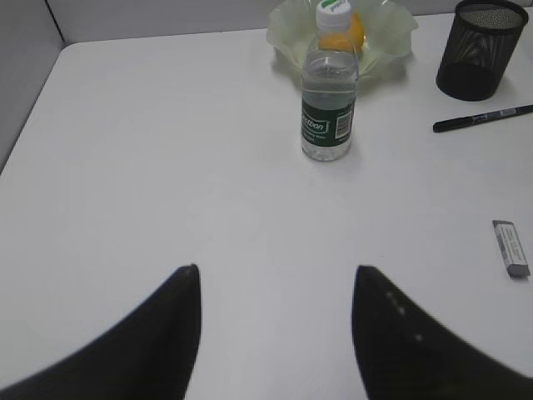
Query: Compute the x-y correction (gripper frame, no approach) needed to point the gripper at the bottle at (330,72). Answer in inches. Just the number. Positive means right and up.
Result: (+2.2, +1.4)
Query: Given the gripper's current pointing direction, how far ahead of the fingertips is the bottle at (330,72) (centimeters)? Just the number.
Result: 31.1
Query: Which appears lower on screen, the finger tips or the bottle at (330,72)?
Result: the finger tips
